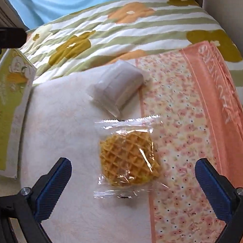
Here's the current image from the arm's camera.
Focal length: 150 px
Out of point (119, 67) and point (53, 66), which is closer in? point (119, 67)
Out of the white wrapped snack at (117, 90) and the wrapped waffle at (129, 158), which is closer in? wrapped waffle
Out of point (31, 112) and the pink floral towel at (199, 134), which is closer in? pink floral towel at (199, 134)
